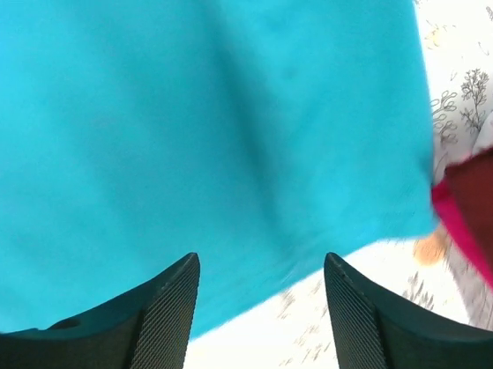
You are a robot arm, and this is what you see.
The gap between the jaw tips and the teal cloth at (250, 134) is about 3.2 inches.
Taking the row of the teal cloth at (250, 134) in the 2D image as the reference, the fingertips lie below it.
